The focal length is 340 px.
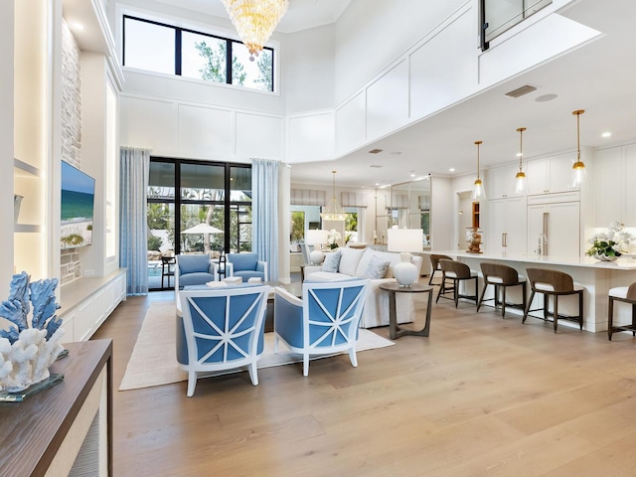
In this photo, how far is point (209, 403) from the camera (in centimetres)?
245

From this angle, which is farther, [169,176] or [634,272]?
[169,176]

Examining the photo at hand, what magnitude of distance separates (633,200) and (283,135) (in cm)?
680

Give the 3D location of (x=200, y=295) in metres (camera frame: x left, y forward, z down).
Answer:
(0.84, 2.41, 0.41)

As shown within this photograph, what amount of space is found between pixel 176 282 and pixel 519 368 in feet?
17.2

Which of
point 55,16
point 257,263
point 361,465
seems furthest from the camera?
point 257,263

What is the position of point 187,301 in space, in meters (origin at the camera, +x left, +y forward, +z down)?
(0.94, 2.41, 0.45)

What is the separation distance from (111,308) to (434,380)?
179 inches

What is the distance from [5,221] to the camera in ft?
5.19

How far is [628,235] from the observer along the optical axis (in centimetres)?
411

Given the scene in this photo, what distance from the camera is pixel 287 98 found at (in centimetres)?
797

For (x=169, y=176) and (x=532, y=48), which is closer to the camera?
(x=532, y=48)

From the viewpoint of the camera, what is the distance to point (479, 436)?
2057 mm

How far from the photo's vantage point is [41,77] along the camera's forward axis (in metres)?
2.69

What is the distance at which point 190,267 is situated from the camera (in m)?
6.30

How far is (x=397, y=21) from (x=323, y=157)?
9.31 feet

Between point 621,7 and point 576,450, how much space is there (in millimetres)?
2857

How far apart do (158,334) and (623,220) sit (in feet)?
25.1

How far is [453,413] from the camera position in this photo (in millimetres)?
2316

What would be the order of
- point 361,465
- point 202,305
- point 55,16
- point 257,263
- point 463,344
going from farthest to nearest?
point 257,263 > point 463,344 > point 55,16 > point 202,305 > point 361,465

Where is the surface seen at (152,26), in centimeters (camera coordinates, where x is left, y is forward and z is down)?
(346, 703, -444)

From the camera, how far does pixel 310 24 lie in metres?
7.71

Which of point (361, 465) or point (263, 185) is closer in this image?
point (361, 465)
